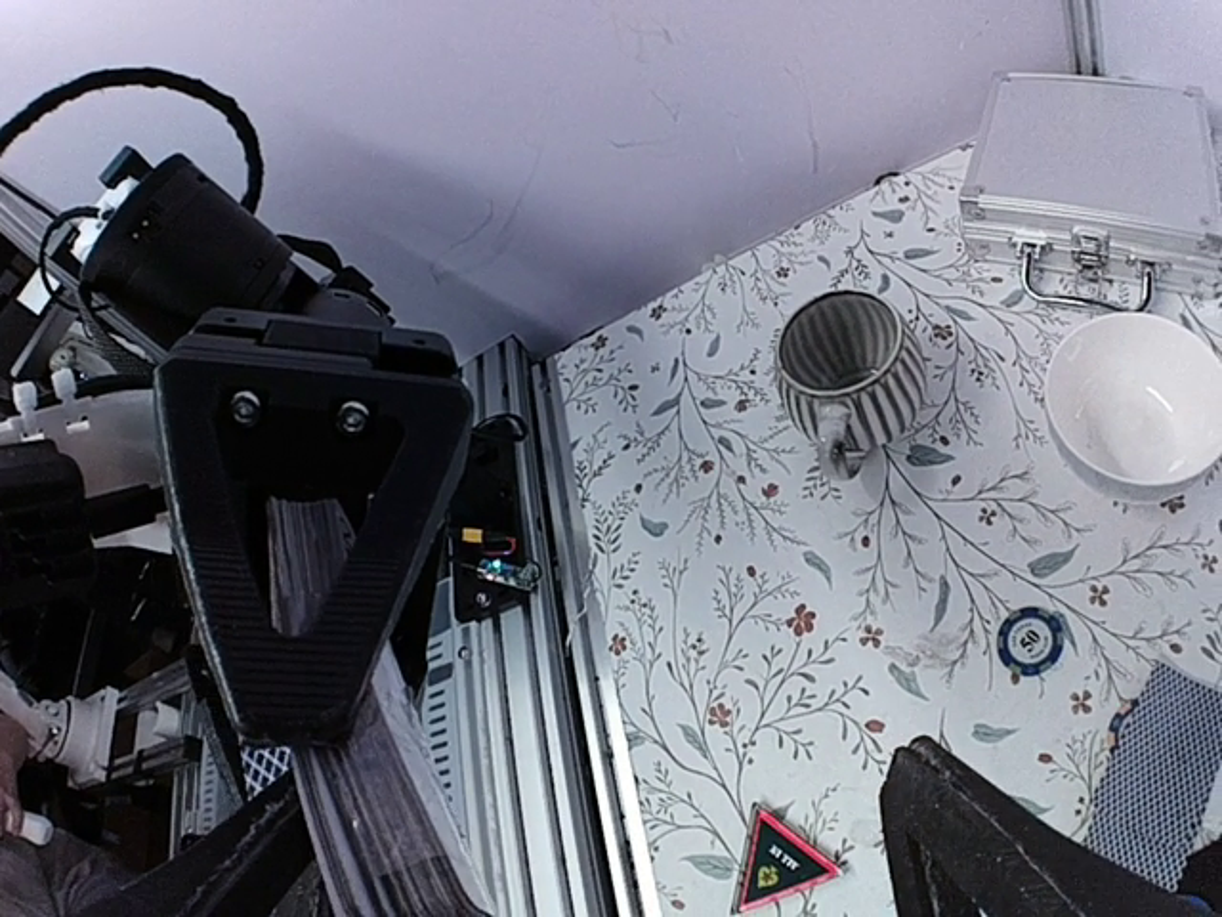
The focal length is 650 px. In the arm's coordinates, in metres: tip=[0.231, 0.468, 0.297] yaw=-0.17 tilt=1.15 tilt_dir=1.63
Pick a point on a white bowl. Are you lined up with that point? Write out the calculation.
White bowl: at (1135, 381)
Where the gripper would land if it went straight down: (865, 832)
Error right in the picture ≈ 0.230 m
Error up in the picture ≈ 0.202 m
Picture right, in the arm's axes = (cos(yaw), sin(yaw)) = (cos(-0.17), sin(-0.17)) = (0.986, -0.169)
Picture up, in the arm's axes = (-sin(yaw), cos(yaw)) = (0.169, 0.986)
Move = error right × picture right + error up × picture up = 0.230 × (0.986, -0.169) + 0.202 × (0.169, 0.986) = (0.261, 0.160) m
Target = tip + move = (0.231, 0.468) + (0.261, 0.160) = (0.492, 0.628) m
Distance to move = √(0.261² + 0.160²) = 0.306 m
Lined up (within 0.02 m)? 0.306 ≥ 0.02, so no
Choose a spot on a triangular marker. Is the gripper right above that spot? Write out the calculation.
Triangular marker: at (783, 864)
Where the gripper would land if it went straight down: (865, 832)
Error right in the picture ≈ -0.047 m
Error up in the picture ≈ -0.011 m
Picture right, in the arm's axes = (cos(yaw), sin(yaw)) = (cos(-0.17), sin(-0.17)) = (0.986, -0.169)
Picture up, in the arm's axes = (-sin(yaw), cos(yaw)) = (0.169, 0.986)
Move = error right × picture right + error up × picture up = -0.047 × (0.986, -0.169) + (-0.011) × (0.169, 0.986) = (-0.048, -0.003) m
Target = tip + move = (0.231, 0.468) + (-0.048, -0.003) = (0.183, 0.465) m
Distance to move = √((-0.048)² + (-0.003)²) = 0.048 m
Lined up (within 0.02 m)? 0.048 ≥ 0.02, so no
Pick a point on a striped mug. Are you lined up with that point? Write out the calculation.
Striped mug: at (850, 333)
Where the gripper would land if it went straight down: (865, 832)
Error right in the picture ≈ 0.062 m (as if seen from straight overhead; perspective puts the point's pixel left of the landing spot)
Error up in the picture ≈ 0.293 m
Picture right, in the arm's axes = (cos(yaw), sin(yaw)) = (cos(-0.17), sin(-0.17)) = (0.986, -0.169)
Picture up, in the arm's axes = (-sin(yaw), cos(yaw)) = (0.169, 0.986)
Move = error right × picture right + error up × picture up = 0.062 × (0.986, -0.169) + 0.293 × (0.169, 0.986) = (0.111, 0.278) m
Target = tip + move = (0.231, 0.468) + (0.111, 0.278) = (0.342, 0.746) m
Distance to move = √(0.111² + 0.278²) = 0.299 m
Lined up (within 0.02 m)? 0.299 ≥ 0.02, so no
